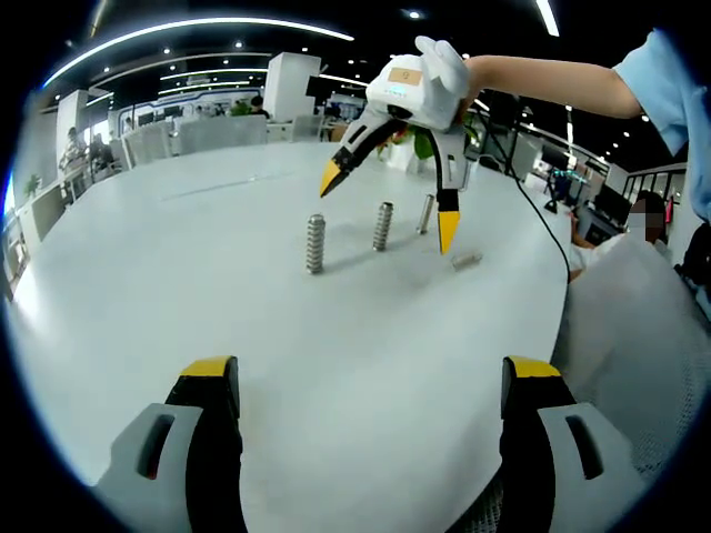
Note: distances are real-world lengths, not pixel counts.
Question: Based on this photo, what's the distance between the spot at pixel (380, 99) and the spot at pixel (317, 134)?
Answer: 3453 mm.

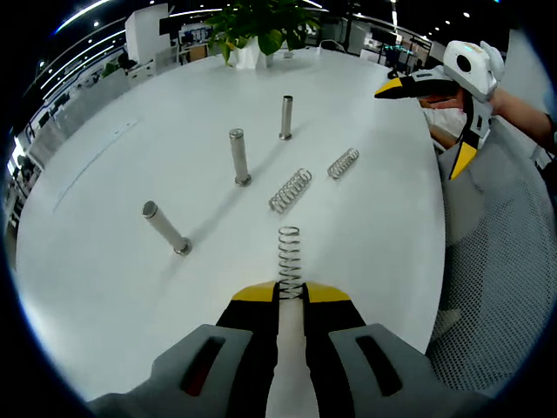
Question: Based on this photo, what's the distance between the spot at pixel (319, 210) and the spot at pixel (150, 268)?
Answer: 168 mm.

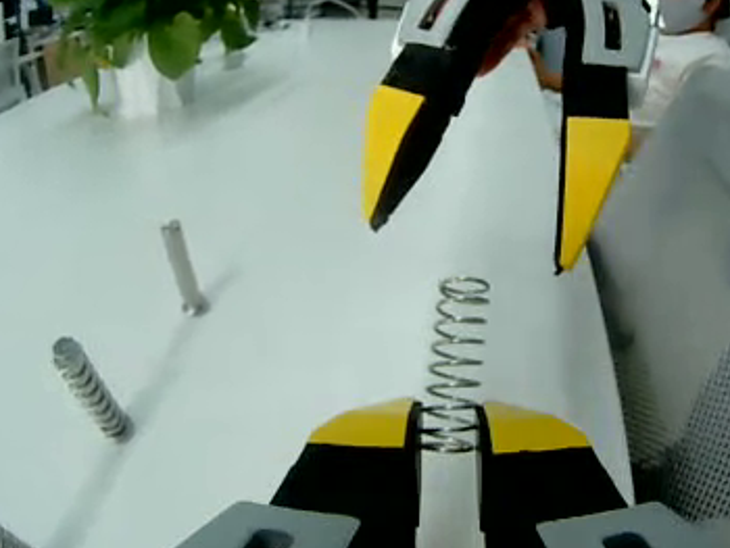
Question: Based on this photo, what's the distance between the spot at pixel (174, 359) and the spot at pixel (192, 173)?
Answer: 243 mm.

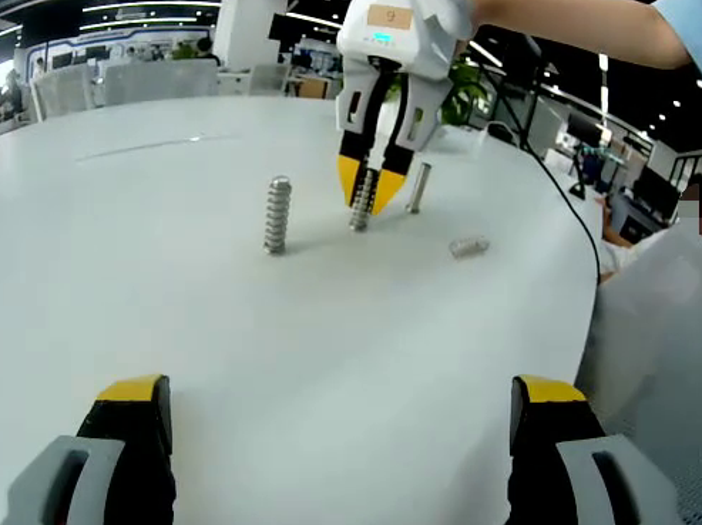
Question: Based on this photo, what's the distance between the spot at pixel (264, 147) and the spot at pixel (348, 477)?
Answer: 467 mm.

